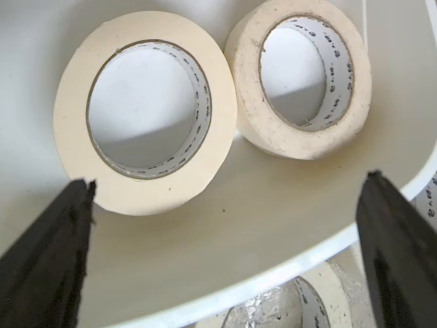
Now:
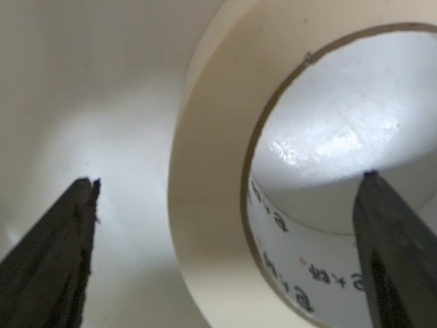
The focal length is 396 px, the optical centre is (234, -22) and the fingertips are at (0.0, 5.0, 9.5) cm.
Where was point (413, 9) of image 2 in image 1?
[158, 34]
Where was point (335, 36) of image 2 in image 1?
[128, 42]
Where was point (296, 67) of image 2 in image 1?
[113, 54]
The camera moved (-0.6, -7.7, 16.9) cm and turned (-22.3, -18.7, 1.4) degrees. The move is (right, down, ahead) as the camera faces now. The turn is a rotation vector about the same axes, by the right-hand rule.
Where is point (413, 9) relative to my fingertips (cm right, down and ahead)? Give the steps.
Match in image 1: (158, 34)
Lens distortion: small
Without the rotation = (158, 34) rotated by (22.3, 18.7, -1.4) degrees = (289, -124)
Disparity in y = -124 - 9 = -133 px
Pixels from centre = -124 - (-22) = -102 px
Depth = (focal length * move down - pixels from centre * move ahead) / disparity = (396 * (-7.7) - (-102) * 16.9) / (-133) = (-3049.2 - (-1723.8)) / (-133) = -1325.4 / (-133) = 10.0 cm
Right of the camera = (x - centre x) * depth / focal length = (413 - 234) * 10.0 / 396 = 4.5 cm
Down from the camera = (y - centre y) * depth / focal length = (9 - (-22)) * 10.0 / 396 = 0.8 cm
From the fingertips = (right, down, depth) - fingertips = (4.5, 0.8, 10.0) - (0.0, 5.0, 9.5) = (4.5, -4.2, 0.5) cm
Between the fingers? no
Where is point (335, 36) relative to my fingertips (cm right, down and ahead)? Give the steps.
Match in image 1: (128, 42)
Lens distortion: small
Without the rotation = (128, 42) rotated by (22.3, 18.7, -1.4) degrees = (260, -114)
Disparity in y = -114 - 36 = -150 px
Pixels from centre = -114 - (-22) = -92 px
Depth = (focal length * move down - pixels from centre * move ahead) / disparity = (396 * (-7.7) - (-92) * 16.9) / (-150) = (-3049.2 - (-1554.8)) / (-150) = -1494.4 / (-150) = 10.0 cm
Right of the camera = (x - centre x) * depth / focal length = (335 - 234) * 10.0 / 396 = 2.6 cm
Down from the camera = (y - centre y) * depth / focal length = (36 - (-22)) * 10.0 / 396 = 1.5 cm
From the fingertips = (right, down, depth) - fingertips = (2.6, 1.5, 10.0) - (0.0, 5.0, 9.5) = (2.6, -3.5, 0.5) cm
Between the fingers? no
